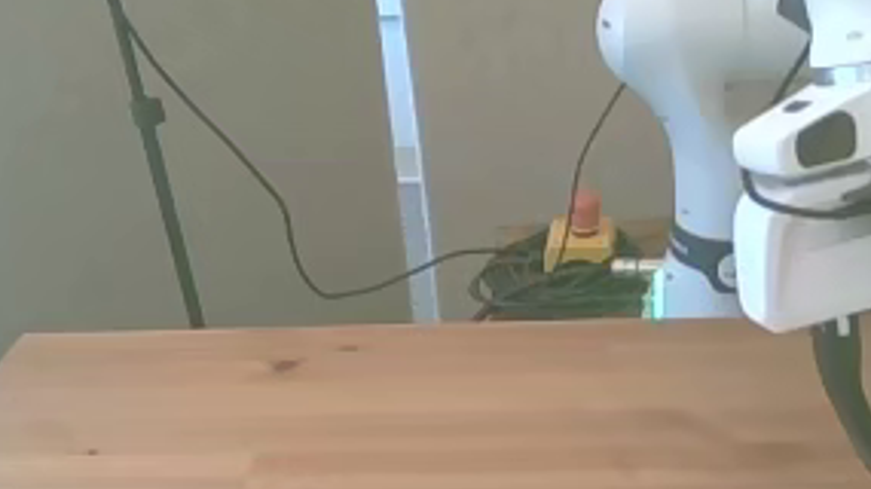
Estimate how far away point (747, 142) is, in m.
0.62
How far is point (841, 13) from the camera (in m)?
0.58
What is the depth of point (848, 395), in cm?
64.9
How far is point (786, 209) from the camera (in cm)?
59.6
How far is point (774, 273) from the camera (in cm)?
60.9
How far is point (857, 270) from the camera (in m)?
0.62
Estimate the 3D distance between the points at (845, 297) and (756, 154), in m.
0.09
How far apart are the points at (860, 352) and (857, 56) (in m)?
0.15
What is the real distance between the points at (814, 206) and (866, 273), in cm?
4.8
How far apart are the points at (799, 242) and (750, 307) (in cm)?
4.2
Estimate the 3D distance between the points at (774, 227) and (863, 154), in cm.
5.5
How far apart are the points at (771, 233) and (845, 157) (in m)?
0.05
